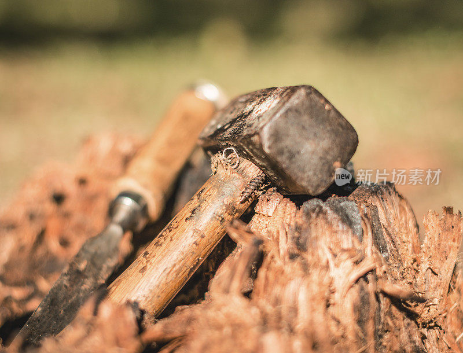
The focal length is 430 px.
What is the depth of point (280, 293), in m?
0.206
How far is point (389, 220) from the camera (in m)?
0.232
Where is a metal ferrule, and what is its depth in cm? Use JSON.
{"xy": [129, 211], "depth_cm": 30.2}
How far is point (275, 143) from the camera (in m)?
0.203
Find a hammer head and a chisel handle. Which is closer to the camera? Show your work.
Hammer head: at (285, 136), depth ≈ 20.4 cm
Chisel handle: at (169, 147), depth ≈ 34.0 cm
Comparison: 20.4 < 34.0
Answer: hammer head
